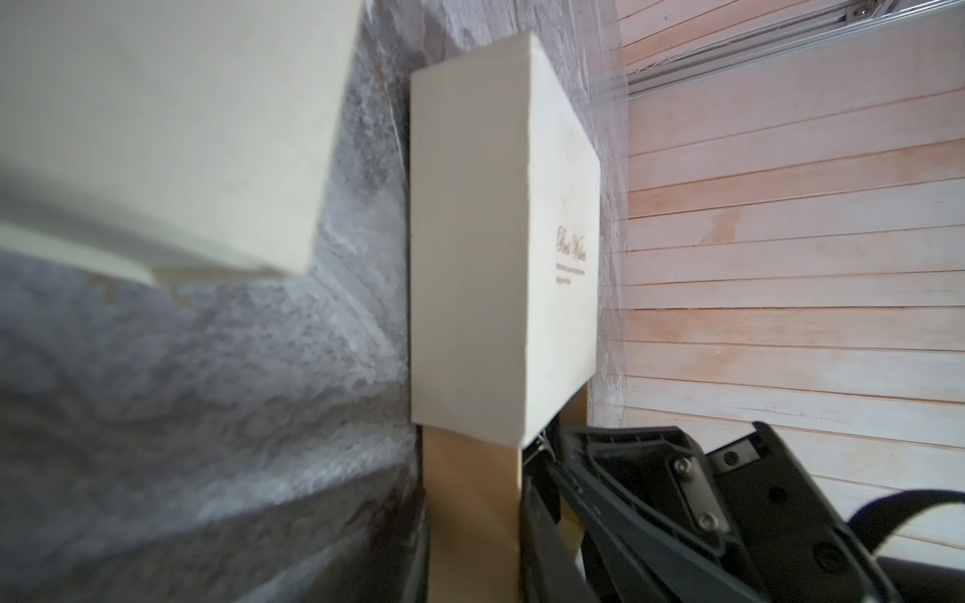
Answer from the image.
The distance from the camera to the cream sleeve at column 470, row 235 is 3 inches.
To point straight at the cream sleeve at column 470, row 235, the robot's hand shifts in its camera picture up.
